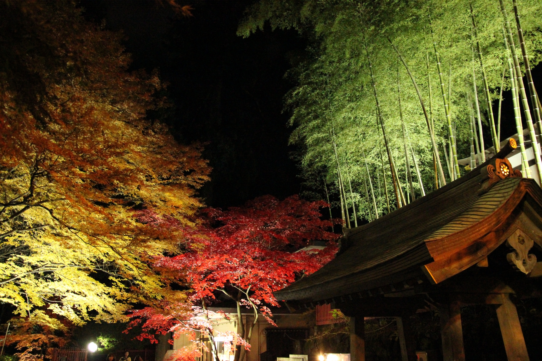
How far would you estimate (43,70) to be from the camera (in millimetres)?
4141

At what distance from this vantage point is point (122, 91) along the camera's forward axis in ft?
23.3

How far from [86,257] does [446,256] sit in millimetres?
6173

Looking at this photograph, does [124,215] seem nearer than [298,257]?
Yes

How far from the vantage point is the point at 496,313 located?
3125 mm

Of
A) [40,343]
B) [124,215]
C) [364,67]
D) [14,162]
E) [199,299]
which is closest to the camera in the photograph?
[14,162]

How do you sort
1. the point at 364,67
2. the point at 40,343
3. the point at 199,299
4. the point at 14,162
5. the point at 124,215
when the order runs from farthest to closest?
the point at 40,343 → the point at 199,299 → the point at 364,67 → the point at 124,215 → the point at 14,162

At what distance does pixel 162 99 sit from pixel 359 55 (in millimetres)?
4833

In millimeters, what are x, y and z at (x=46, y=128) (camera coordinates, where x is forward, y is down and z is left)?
(3645, -512, 2193)

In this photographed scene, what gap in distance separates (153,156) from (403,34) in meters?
5.21

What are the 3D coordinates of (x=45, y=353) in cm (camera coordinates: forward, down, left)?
(1264, 587, 766)

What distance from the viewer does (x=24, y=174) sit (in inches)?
223

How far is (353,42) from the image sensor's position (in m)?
7.39

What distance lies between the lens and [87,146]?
537 cm

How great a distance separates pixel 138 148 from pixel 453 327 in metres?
6.19

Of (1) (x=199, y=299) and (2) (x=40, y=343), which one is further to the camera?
(2) (x=40, y=343)

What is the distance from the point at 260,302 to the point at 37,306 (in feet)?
28.4

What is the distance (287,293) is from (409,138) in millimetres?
5746

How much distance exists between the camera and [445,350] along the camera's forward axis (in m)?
2.90

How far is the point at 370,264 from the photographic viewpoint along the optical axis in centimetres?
340

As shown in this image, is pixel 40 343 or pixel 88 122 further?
pixel 40 343

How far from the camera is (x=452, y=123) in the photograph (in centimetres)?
928

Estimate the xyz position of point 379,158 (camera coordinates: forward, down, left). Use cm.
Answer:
(1059, -64, -308)
